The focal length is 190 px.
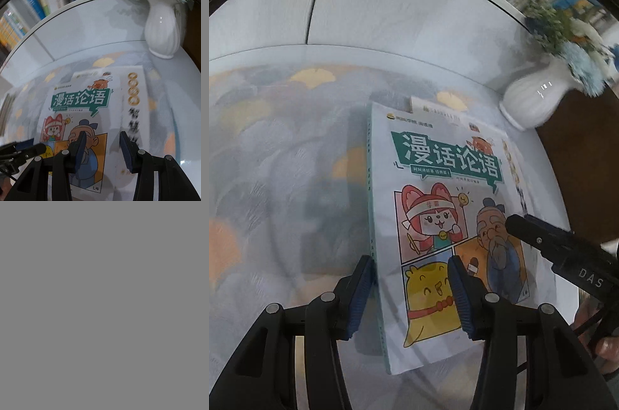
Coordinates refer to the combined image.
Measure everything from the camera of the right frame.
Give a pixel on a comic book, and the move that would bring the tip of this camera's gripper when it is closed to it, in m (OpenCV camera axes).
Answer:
(443,202), offset (0.028, -0.041, 0.036)

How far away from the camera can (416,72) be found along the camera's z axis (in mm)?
249

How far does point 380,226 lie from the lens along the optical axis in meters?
0.134

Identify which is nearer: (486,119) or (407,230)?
(407,230)

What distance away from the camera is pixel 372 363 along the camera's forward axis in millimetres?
100

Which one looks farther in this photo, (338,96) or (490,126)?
(490,126)

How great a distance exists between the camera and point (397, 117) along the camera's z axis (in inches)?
7.21

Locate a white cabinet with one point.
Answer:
(380, 24)

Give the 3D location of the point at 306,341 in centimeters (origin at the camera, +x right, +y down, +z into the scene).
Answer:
(-3.7, 4.7, 4.7)

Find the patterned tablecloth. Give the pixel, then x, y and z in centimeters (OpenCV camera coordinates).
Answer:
(254, 189), at (-11.9, -1.3, 10.8)

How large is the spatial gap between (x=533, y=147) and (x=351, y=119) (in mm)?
338

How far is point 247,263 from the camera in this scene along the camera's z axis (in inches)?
3.55

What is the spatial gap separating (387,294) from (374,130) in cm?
13.5

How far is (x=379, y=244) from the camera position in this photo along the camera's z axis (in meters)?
0.129

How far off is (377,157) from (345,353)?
0.494 ft

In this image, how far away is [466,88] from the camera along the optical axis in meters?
0.292

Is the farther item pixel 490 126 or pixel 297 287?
pixel 490 126

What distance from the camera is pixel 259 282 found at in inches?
3.54

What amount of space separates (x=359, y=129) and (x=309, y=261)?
121mm

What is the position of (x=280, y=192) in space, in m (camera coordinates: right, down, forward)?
(-0.098, -0.010, 0.117)
